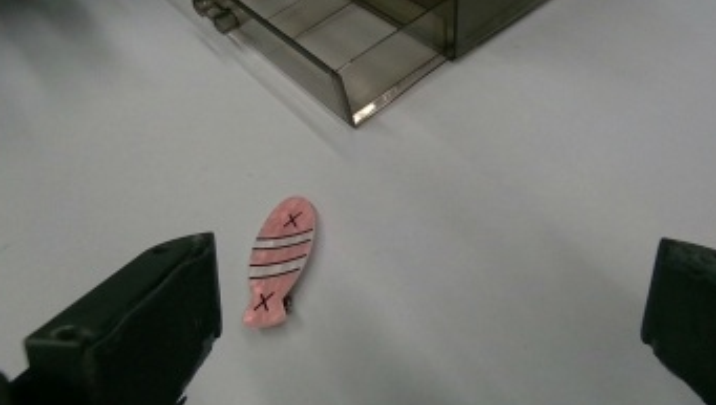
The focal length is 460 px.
* **distant one of the point at (553, 101), the pink fish clip seen at (280, 259):** the point at (553, 101)
* **estimated depth of the point at (154, 181):** 21.3 centimetres
* **depth reading for the point at (647, 38):** 21.8 centimetres
* **foreground pick, the point at (460, 393) vs the point at (651, 120):** the point at (460, 393)
* **camera range to the point at (559, 152):** 18.5 centimetres
* **the point at (496, 254) distance from viewpoint:** 16.3 centimetres
